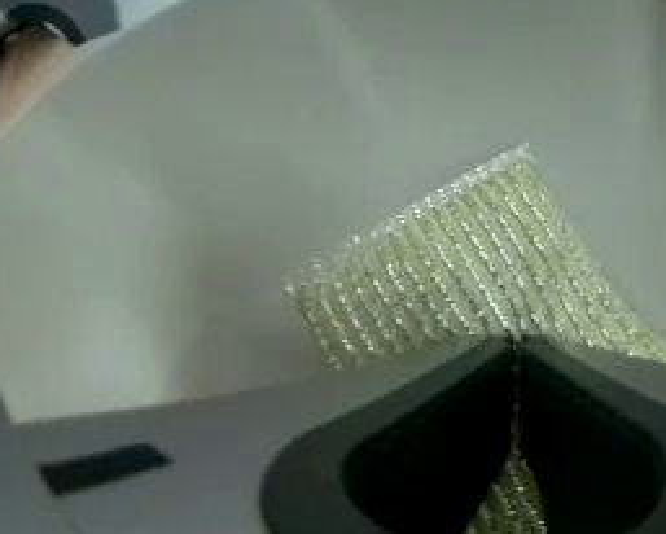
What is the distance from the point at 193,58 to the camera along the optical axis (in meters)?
0.146

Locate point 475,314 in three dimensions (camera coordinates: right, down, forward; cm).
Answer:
(4.2, 1.6, 12.0)

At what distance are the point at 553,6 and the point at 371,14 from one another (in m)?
0.064

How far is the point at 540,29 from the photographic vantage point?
0.090m

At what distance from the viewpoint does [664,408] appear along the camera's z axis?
57 millimetres

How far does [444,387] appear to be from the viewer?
87 millimetres

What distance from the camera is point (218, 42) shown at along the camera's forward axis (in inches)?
5.61

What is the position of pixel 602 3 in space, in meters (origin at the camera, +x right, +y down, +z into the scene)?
(0.069, -0.072, 0.073)

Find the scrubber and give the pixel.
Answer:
(454, 265)

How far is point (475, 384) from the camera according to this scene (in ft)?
0.301

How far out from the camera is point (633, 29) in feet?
0.230

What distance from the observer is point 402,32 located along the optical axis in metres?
0.119
